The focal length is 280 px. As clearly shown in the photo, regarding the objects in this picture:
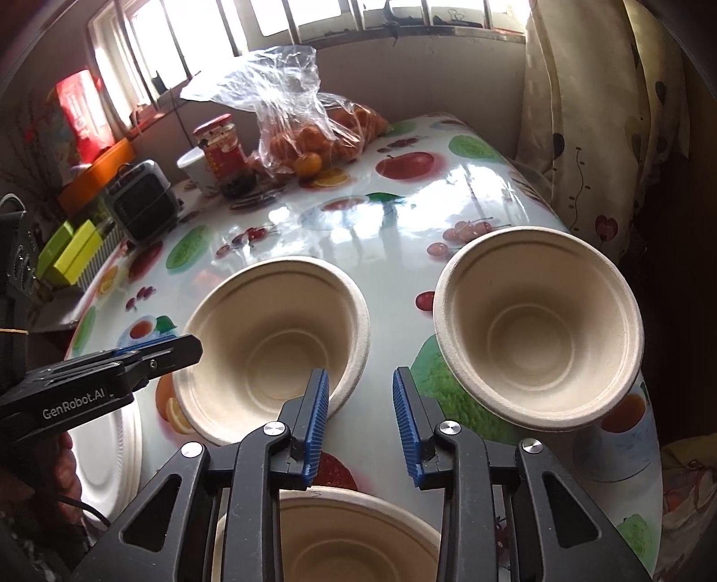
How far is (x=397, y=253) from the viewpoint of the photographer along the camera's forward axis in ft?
0.796

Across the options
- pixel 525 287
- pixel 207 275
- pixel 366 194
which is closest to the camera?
pixel 525 287

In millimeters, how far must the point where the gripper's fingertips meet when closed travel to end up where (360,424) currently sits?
50

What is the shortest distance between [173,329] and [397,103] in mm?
580

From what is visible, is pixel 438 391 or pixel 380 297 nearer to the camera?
pixel 438 391

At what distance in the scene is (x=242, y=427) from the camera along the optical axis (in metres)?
0.143

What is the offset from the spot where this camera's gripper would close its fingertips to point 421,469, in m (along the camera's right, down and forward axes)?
(0.017, 0.011, -0.062)

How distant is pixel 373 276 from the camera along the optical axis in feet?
0.759

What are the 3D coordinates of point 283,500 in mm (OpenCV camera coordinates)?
(-34, 90, 100)

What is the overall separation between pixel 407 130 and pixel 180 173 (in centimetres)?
61.6

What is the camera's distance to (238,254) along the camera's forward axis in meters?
0.291

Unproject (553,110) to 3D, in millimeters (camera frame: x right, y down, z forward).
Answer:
(291, -288, 254)

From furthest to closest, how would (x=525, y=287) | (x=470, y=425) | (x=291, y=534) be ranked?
1. (x=525, y=287)
2. (x=470, y=425)
3. (x=291, y=534)

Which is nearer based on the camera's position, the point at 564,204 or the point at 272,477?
the point at 272,477

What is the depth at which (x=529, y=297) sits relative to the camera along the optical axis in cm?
17.0

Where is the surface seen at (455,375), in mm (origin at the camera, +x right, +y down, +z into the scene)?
(45, 33, 119)

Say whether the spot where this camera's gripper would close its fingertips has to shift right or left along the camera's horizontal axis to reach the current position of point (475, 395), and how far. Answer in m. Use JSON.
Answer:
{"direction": "right", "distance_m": 0.051}

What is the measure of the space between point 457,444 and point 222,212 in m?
0.427

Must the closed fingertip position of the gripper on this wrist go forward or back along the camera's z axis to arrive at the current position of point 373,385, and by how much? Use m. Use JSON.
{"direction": "forward", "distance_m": 0.046}

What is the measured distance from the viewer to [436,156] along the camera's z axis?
0.335 meters

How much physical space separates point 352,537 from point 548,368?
0.158m

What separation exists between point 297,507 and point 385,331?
13.1 centimetres

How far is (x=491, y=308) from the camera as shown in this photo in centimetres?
17.3

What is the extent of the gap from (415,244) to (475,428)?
16.5cm

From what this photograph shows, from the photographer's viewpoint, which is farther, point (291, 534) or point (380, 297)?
point (380, 297)

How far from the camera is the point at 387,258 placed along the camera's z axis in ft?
0.791

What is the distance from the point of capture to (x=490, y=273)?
0.168 m
